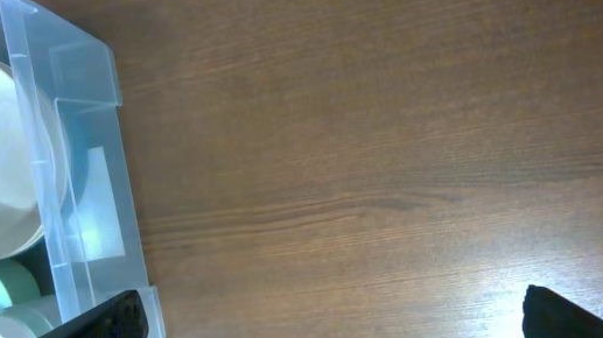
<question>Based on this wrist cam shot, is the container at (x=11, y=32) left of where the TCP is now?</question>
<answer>Yep.</answer>
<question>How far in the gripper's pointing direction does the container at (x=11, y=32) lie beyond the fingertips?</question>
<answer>Approximately 22.7 centimetres.</answer>
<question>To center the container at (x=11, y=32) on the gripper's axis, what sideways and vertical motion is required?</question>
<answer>Left: 23.8 centimetres; up: 5.0 centimetres.</answer>
